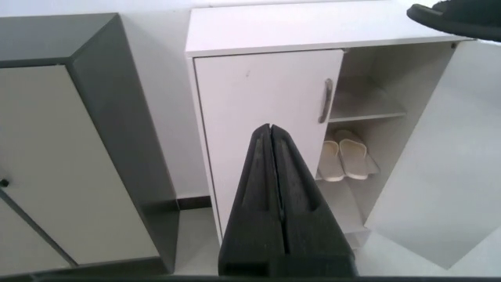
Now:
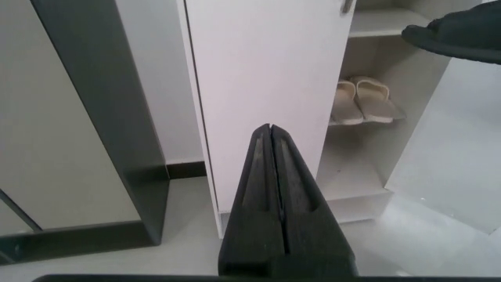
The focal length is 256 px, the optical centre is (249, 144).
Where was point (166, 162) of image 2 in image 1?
[177, 197]
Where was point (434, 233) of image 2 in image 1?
[407, 262]
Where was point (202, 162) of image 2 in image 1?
[208, 196]
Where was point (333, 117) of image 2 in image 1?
[319, 171]
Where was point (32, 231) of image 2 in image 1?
[70, 266]
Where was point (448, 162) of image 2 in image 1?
[412, 213]
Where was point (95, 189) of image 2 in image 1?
[124, 236]
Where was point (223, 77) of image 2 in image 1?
[230, 163]
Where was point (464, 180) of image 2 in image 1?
[425, 228]
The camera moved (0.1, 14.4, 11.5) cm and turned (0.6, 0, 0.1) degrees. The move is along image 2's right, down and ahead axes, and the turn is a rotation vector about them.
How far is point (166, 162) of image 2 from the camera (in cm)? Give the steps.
Same point in image 1: (177, 197)
Lens distortion: small
With the camera's turn undone = (177, 197) rotated by (-0.6, 0, -0.1) degrees = (177, 200)
Disparity in y = 200 - 162 = 38 px
Pixels from centre = 200 - 144 = 56 px
Depth = (focal length * move down - pixels from centre * move ahead) / disparity = (256 * 14.4 - 56 * 11.5) / 38 = (3686.4 - 644) / 38 = 3042.4 / 38 = 80.1 cm
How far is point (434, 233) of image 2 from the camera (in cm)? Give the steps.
Same point in image 1: (407, 262)
Lens distortion: small
With the camera's turn undone = (407, 262) rotated by (-0.6, 0, -0.1) degrees = (408, 265)
Disparity in y = 265 - 233 = 32 px
Pixels from centre = 265 - 144 = 121 px
Depth = (focal length * move down - pixels from centre * move ahead) / disparity = (256 * 14.4 - 121 * 11.5) / 32 = (3686.4 - 1391.5) / 32 = 2294.9 / 32 = 71.7 cm
